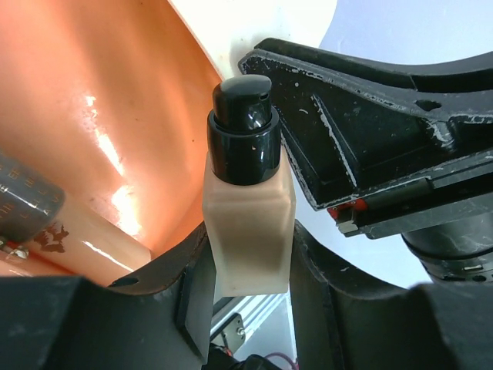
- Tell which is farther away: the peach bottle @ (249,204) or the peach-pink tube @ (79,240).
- The peach-pink tube
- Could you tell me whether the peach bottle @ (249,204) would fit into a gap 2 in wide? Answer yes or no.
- Yes
